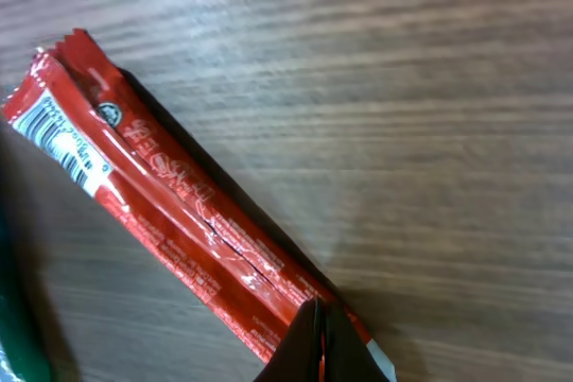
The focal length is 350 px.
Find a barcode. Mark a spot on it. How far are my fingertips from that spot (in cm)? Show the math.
Where the fingertips would meet: pixel (322, 316), depth ≈ 9.5 cm
Barcode: pixel (45, 125), depth ≈ 9.7 cm
Forward = object depth - fingertip depth = 9.7 - 9.5 = 0.2 cm
Right of the fingertips ≈ -7.9 cm
Down from the fingertips ≈ -5.3 cm
Straight-line distance = √(forward² + right² + down²) = √(0.2² + (-7.9)² + (-5.3)²) = 9.5 cm
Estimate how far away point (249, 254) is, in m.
0.10
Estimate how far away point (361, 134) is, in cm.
8.3
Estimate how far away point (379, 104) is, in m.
0.08
